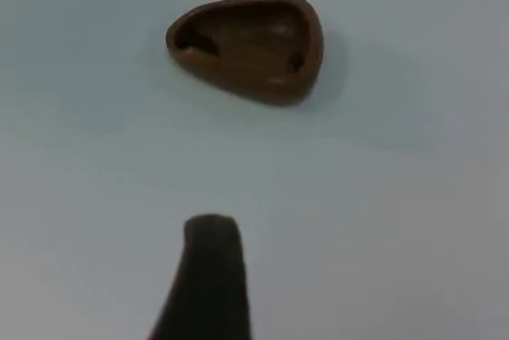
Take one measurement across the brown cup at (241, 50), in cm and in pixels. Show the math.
Actual size ≈ 9.2 cm
Endpoints: (167, 50), (323, 50)
Size in the image = 323 − 167 = 156 px
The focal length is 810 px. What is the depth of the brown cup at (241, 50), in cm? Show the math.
Distance from the camera = focal length × actual size ÷ size in the image = 810 × 9.2 ÷ 156 = 47.8 cm
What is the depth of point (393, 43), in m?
0.505
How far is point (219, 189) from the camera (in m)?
0.442
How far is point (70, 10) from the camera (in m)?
0.539
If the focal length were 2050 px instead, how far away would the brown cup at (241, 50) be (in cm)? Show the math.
Distance from the camera = focal length × actual size ÷ size in the image = 2050 × 9.2 ÷ 156 = 120.9 cm
